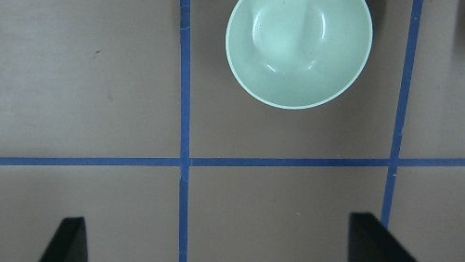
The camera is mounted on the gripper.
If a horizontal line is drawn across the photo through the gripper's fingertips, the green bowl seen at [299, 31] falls above it.
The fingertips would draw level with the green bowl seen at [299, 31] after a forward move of 29 cm.
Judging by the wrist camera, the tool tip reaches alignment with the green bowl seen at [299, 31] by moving up.
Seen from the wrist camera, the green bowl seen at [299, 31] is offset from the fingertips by 11 cm to the right.
